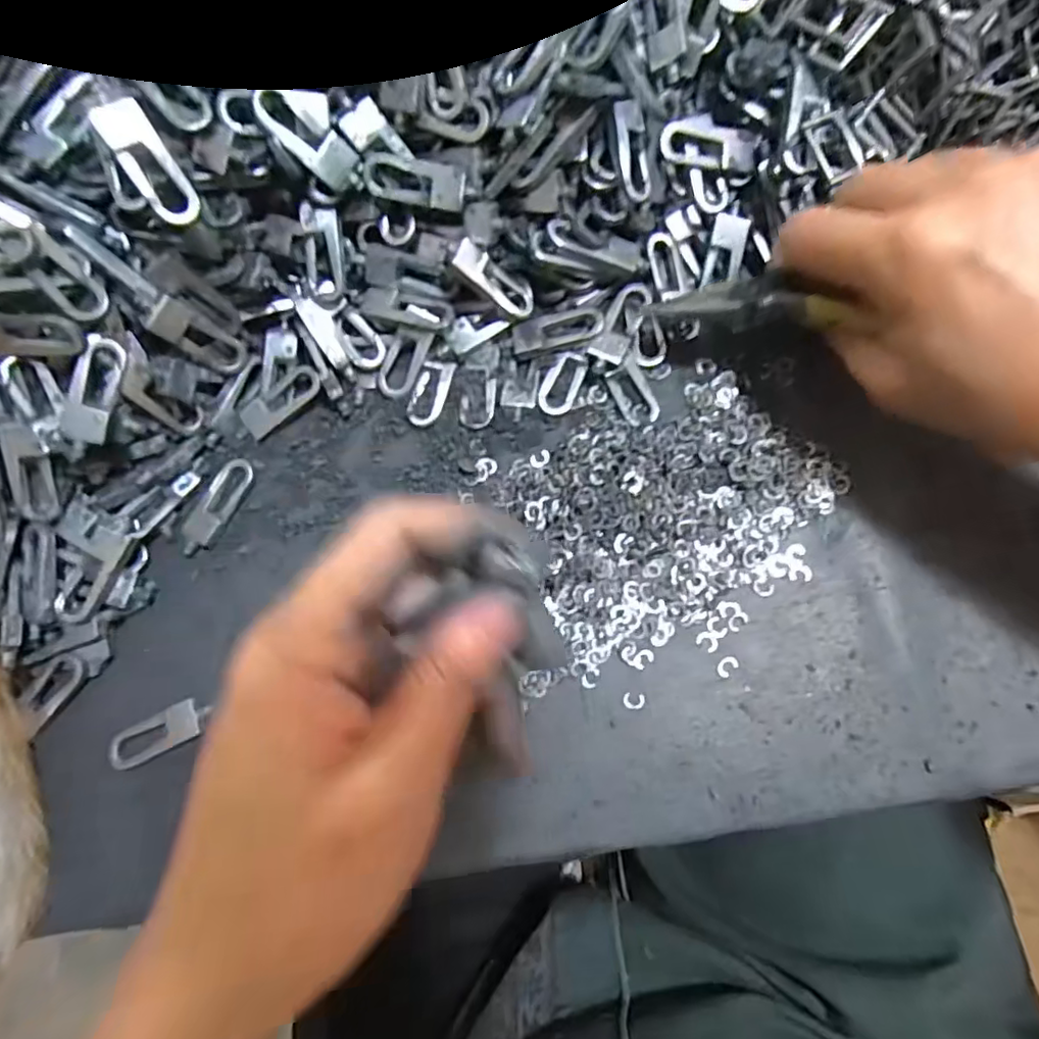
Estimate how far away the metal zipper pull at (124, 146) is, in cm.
20.6
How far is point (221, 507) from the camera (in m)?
0.26
